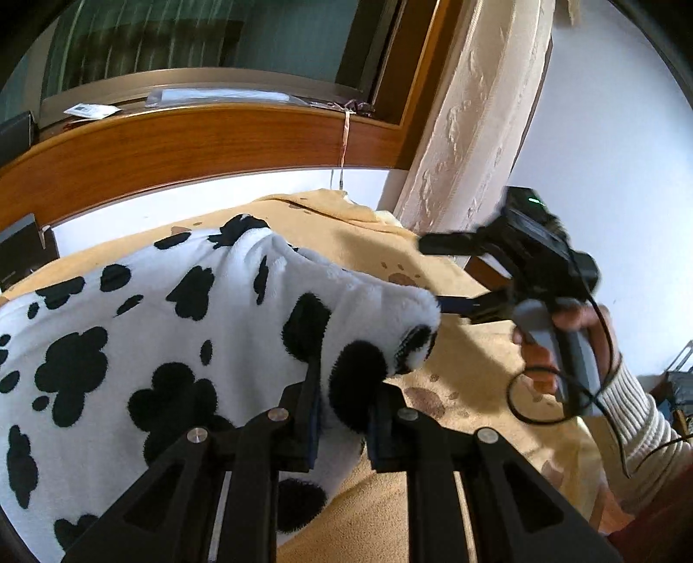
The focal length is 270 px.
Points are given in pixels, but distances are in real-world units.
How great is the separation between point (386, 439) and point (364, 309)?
0.049 meters

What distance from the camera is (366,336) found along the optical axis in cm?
9.6

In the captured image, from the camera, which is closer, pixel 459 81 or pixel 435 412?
pixel 435 412

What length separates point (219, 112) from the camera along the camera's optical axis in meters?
0.265

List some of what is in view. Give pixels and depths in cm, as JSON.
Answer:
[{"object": "tan paw-print blanket", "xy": [386, 509], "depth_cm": 12.8}, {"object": "cow-spotted fleece garment", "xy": [130, 338], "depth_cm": 15.1}]

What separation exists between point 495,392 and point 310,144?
46.0 cm

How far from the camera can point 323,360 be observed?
0.100 meters

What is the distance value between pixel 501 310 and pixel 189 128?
429 millimetres

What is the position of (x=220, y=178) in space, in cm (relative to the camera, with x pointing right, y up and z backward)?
(-18.1, 17.3, -34.2)

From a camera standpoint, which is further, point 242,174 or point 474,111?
point 474,111

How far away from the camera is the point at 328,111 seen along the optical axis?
0.382 m

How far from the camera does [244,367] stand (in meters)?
0.153

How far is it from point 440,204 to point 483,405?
22.24 inches

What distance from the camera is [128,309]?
0.169 metres

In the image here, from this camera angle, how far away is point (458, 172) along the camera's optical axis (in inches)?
22.69

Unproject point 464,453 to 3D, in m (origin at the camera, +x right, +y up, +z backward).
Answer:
(0.037, -0.048, -0.062)

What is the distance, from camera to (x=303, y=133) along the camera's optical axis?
38.4 centimetres
